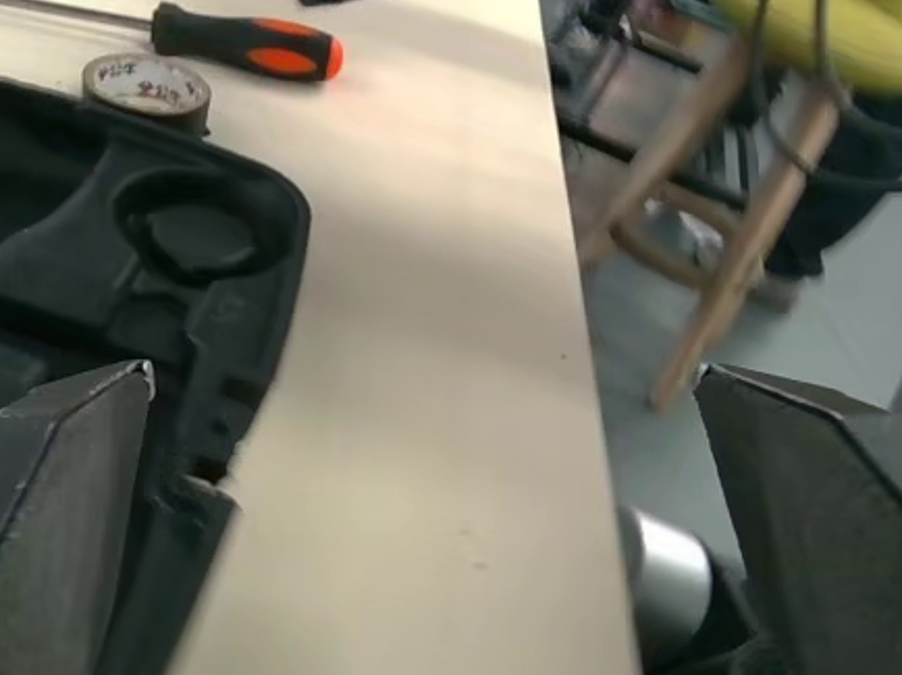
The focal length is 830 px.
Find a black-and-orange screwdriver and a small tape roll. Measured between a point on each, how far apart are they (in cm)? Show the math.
Black-and-orange screwdriver: at (269, 46), depth ≈ 37.2 cm
Small tape roll: at (144, 86), depth ≈ 31.9 cm
Offset in the image plane ≈ 5.5 cm
Depth offset = 37.2 - 31.9 = 5.3 cm
Straight-line distance = √(offset in the image plane² + depth offset²) = √(5.5² + 5.3²) = 7.6 cm
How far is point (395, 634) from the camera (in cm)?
19.6
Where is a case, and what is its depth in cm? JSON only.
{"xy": [80, 241], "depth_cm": 23.6}
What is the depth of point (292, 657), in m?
0.184
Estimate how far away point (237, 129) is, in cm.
33.8
